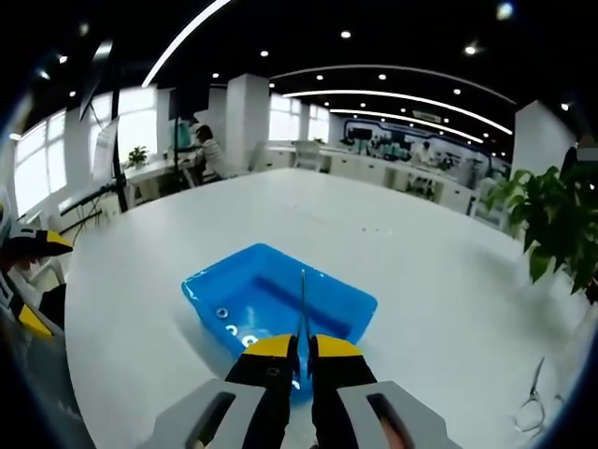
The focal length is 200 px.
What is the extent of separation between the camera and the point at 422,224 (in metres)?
0.499

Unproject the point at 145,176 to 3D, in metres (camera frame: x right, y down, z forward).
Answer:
(-1.569, -0.646, 1.455)

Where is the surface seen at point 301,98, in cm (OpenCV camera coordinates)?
(0.7, -438.2, 497.5)

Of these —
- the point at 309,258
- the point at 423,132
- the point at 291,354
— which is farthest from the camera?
the point at 423,132

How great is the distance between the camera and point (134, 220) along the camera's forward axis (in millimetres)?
423

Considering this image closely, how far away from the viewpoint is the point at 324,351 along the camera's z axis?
0.082m

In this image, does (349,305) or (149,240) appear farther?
(149,240)

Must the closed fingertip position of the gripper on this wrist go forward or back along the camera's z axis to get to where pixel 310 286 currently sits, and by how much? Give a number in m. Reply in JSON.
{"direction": "forward", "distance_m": 0.091}

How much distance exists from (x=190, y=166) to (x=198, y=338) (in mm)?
2191

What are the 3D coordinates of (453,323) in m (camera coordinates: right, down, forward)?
(0.212, 0.115, 0.196)

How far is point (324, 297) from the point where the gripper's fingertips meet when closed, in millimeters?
86

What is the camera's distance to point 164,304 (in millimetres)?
205

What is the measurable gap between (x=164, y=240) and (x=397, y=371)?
1.463ft

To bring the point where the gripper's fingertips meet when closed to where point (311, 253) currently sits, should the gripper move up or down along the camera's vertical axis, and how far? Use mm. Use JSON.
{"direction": "up", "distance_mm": 39}

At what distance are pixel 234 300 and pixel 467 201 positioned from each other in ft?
8.572

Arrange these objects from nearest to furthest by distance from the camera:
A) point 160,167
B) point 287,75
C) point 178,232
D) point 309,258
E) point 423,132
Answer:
1. point 309,258
2. point 178,232
3. point 160,167
4. point 287,75
5. point 423,132

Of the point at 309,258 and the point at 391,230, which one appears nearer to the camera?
the point at 309,258

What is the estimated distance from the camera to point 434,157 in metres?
4.236

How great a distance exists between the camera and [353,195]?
27.20 inches

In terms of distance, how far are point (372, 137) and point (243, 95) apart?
3.564 metres

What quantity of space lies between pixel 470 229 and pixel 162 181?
3.032m

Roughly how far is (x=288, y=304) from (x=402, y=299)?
0.158 m

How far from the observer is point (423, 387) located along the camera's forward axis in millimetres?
127

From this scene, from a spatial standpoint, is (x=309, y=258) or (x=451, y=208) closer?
(x=309, y=258)

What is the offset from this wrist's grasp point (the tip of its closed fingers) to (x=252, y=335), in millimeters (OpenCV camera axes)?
(-55, 38, 62)

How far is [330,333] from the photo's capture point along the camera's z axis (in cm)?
19.6

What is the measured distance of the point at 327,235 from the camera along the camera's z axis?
400 millimetres
